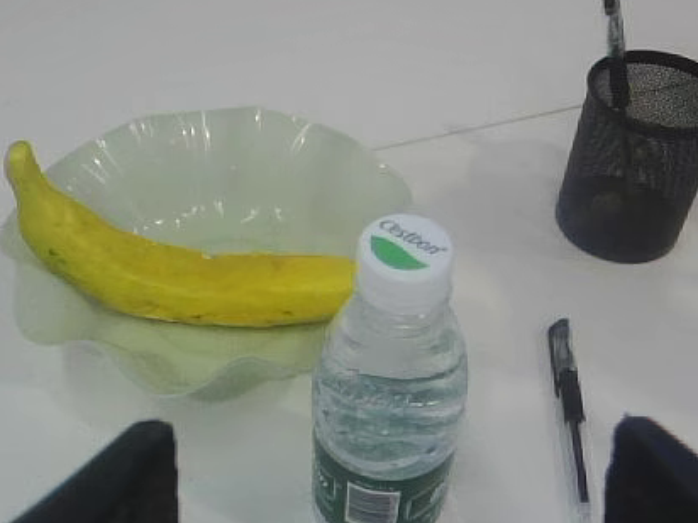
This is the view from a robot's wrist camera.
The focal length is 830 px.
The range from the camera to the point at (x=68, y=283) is 45.1 cm.
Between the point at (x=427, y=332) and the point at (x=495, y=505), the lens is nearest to the point at (x=427, y=332).
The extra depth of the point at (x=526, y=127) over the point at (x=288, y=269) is 17.3 cm.
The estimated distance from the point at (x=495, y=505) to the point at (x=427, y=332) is 15.7 cm.
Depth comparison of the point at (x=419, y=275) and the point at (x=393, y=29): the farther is the point at (x=393, y=29).
